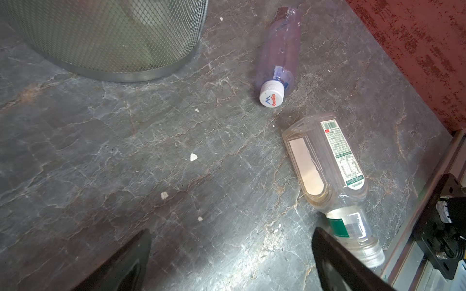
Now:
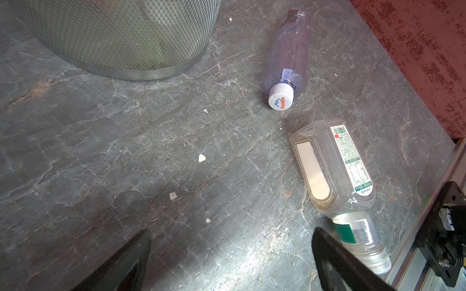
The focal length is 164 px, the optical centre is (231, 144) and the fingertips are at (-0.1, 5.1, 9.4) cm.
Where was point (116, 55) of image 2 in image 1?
[104, 57]
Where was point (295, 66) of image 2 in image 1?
[285, 63]
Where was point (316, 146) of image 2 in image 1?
[307, 141]
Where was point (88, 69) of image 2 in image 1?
[78, 73]
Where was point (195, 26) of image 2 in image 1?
[182, 26]
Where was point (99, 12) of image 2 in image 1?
[83, 14]
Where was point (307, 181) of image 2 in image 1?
[300, 177]
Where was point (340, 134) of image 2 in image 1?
[331, 128]
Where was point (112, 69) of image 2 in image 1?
[101, 72]
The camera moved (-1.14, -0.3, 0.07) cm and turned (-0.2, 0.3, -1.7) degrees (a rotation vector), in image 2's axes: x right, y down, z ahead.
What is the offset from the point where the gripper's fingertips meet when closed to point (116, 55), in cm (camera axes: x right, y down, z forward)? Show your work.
Same point in image 1: (104, 57)
Lens distortion: small
Corrected for the turn = (104, 57) rotated by (0.2, -0.3, 1.7) degrees = (105, 52)
Disparity in x = 105 - 116 = -11 px
Pixels from centre = 105 - 231 = -126 px
Depth = (focal length * move right - pixels from centre * move ahead) / disparity = (164 * (-1.14) - (-126) * 0.07) / (-11) = (-186.96 - (-8.82)) / (-11) = -178.14 / (-11) = 16.2 cm
Right of the camera ≈ -11.4 cm
Down from the camera ≈ -8.3 cm
From the fingertips = (right, down, depth) - fingertips = (-11.4, -8.3, 16.2) - (-0.1, 5.1, 9.4) = (-11.3, -13.4, 6.8) cm
Between the fingers? no
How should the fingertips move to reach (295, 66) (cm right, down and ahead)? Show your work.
Same point in image 1: (285, 63)
Lens distortion: small
Corrected for the turn = (285, 63) rotated by (0.2, -0.3, 1.7) degrees = (287, 64)
Disparity in x = 287 - 295 = -8 px, too small to triangulate
Depth by eye ≈ 21.7 cm
Right of the camera ≈ 8.6 cm
Down from the camera ≈ -9.6 cm
From the fingertips = (right, down, depth) - fingertips = (8.6, -9.6, 21.7) - (-0.1, 5.1, 9.4) = (8.7, -14.7, 12.3) cm
Between the fingers? no
